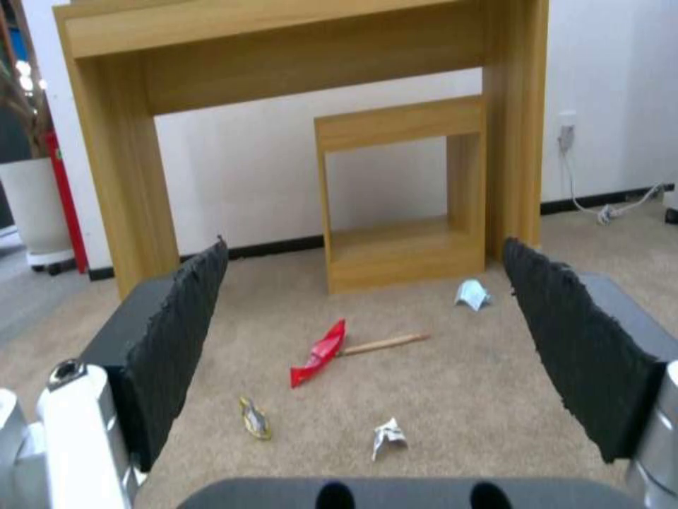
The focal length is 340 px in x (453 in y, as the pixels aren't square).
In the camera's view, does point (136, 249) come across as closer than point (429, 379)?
No

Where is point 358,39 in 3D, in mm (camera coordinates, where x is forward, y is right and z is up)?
(1260, 68, 603)

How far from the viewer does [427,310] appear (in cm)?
108.5

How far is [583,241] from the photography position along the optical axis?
1.389 meters

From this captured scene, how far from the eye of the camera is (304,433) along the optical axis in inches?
28.75

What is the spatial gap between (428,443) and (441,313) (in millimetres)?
440

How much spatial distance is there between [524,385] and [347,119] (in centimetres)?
79.5

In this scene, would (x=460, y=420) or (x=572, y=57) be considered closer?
(x=460, y=420)

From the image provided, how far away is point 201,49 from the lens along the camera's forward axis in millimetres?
1250

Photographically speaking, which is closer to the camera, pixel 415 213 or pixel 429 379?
pixel 429 379

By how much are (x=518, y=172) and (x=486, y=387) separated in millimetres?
613

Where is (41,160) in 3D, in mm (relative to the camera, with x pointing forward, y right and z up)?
(1768, -1576, 376)

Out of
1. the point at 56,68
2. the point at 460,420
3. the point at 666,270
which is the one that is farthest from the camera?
the point at 56,68

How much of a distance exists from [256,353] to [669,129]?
2.086 metres

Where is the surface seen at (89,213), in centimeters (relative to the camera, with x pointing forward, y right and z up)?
(166.0, -124.2, 15.6)

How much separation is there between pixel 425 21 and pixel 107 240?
123.5cm

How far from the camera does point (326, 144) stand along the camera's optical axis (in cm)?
116.5

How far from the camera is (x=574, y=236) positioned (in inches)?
56.71

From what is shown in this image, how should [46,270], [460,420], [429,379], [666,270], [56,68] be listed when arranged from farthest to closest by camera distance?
[46,270], [56,68], [666,270], [429,379], [460,420]

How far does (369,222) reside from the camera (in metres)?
1.707

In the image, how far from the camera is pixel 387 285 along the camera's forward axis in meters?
1.269

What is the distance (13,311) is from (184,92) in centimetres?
111.9

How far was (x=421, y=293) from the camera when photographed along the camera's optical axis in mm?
1189
